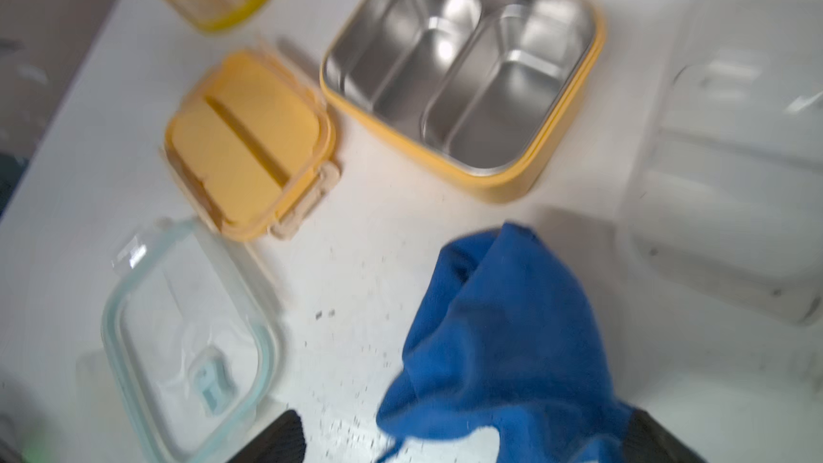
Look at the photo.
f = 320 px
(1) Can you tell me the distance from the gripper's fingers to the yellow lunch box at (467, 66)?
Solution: Something like 27.0 cm.
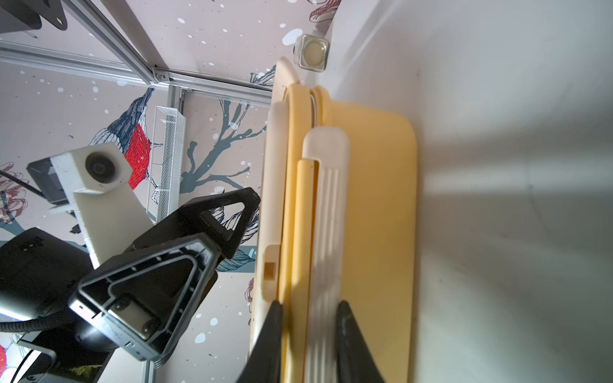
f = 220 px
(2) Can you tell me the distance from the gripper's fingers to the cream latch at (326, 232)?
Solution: Something like 3.9 cm.
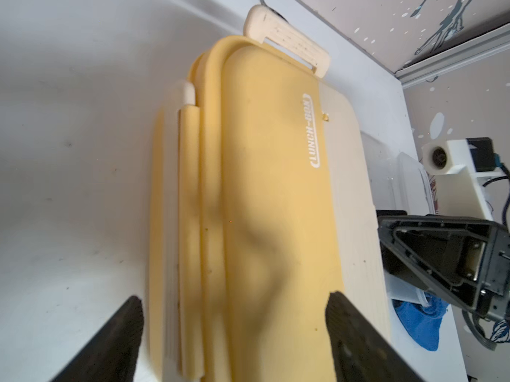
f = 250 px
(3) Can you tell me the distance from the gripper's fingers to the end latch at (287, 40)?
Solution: Something like 15.0 cm.
